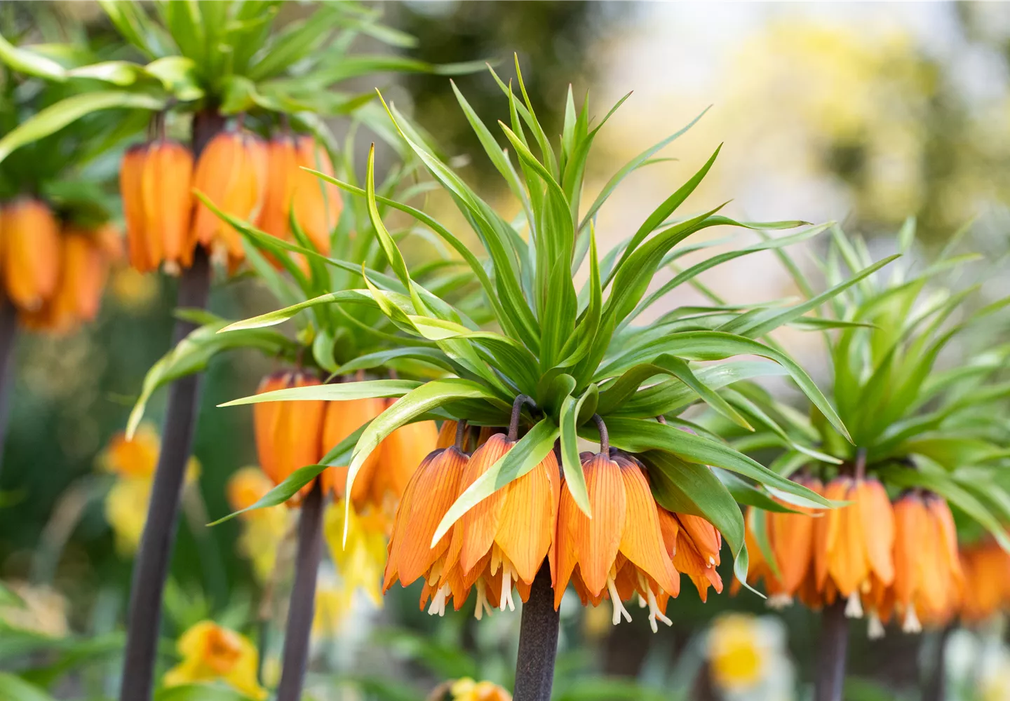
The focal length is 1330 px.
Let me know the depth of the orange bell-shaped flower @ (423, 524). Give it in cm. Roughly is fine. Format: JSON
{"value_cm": 44}
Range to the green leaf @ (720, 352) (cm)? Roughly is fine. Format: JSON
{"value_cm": 43}
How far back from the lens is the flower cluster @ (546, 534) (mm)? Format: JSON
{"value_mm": 424}
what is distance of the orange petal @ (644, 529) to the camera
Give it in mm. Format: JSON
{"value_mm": 430}
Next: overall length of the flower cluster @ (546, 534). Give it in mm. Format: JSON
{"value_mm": 105}
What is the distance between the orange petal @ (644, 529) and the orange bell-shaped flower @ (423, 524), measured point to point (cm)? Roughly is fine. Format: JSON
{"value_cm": 7}
